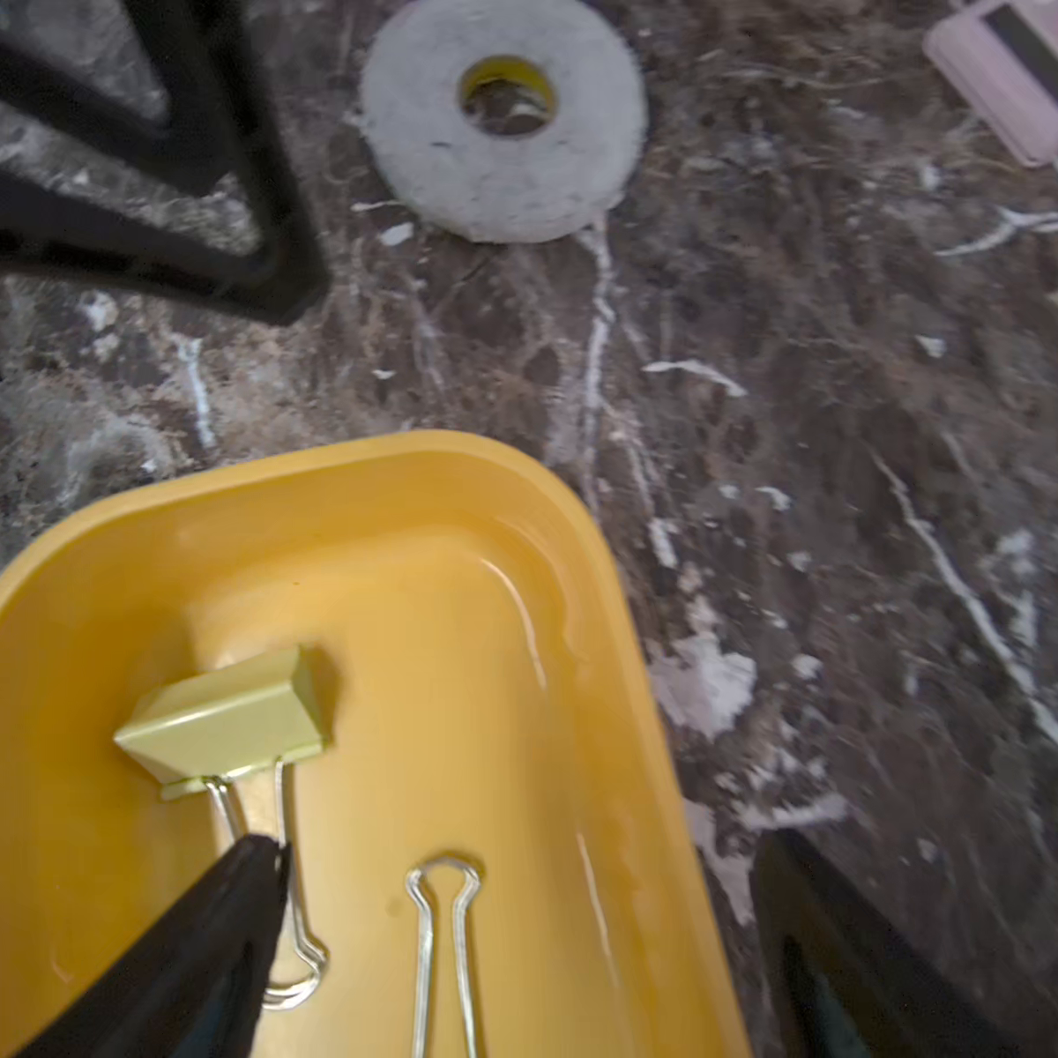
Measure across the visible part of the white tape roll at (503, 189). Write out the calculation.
Actual span: about 12.0 cm
Edge pixels: (362, 121), (645, 121)
Apparent span = 645 - 362 = 283 px
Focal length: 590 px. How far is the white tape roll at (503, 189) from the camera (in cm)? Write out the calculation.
Distance = focal length * actual span / apparent span = 590 * 12.0 / 283 = 25.0 cm
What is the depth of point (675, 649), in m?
0.220
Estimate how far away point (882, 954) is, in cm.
6.9
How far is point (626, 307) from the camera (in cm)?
24.8
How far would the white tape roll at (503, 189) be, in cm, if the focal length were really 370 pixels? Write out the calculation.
Distance = focal length * actual span / apparent span = 370 * 12.0 / 283 = 15.7 cm
